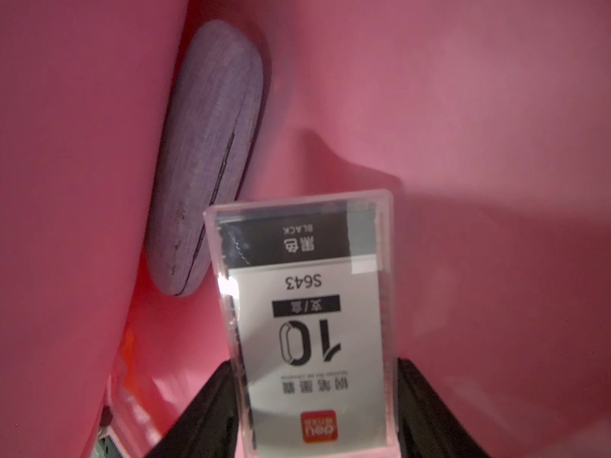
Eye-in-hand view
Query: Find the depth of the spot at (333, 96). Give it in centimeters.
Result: 9 cm
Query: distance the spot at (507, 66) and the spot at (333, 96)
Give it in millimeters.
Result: 51 mm
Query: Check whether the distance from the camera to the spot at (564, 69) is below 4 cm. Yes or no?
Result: no
